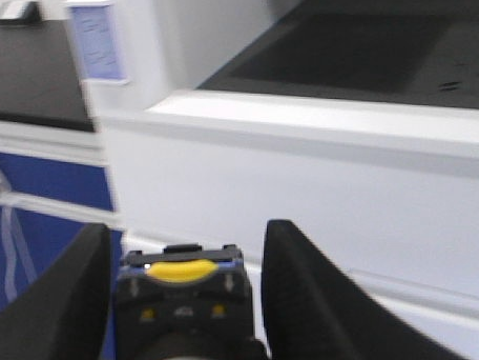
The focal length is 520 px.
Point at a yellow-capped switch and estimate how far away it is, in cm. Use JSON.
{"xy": [195, 270], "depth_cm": 11.4}
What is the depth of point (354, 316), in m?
0.080
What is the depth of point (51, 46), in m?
1.463
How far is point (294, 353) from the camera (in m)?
0.095
